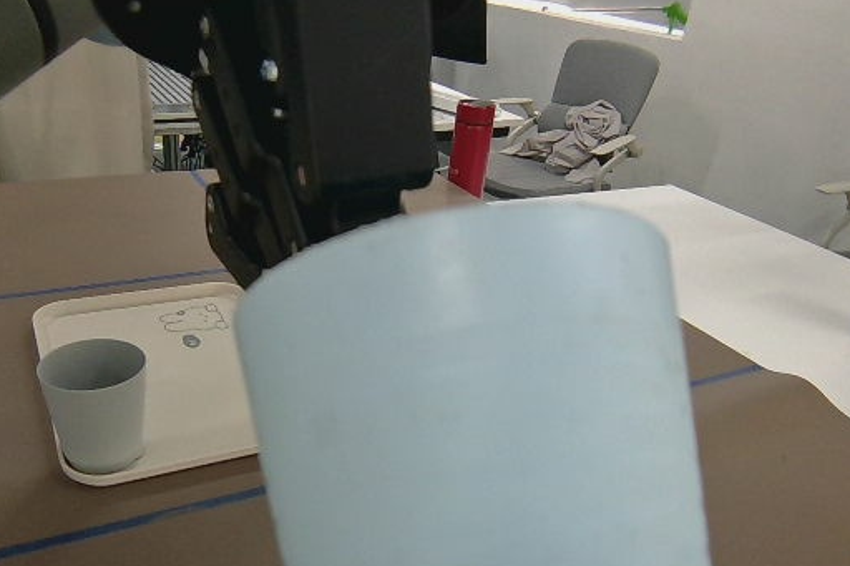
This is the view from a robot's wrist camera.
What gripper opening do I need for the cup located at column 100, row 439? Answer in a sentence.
A gripper closing on the cup located at column 100, row 439 needs an opening of about 2.6 inches.
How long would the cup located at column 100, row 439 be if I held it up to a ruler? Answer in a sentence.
From one end to the other, the cup located at column 100, row 439 is roughly 4.0 inches.
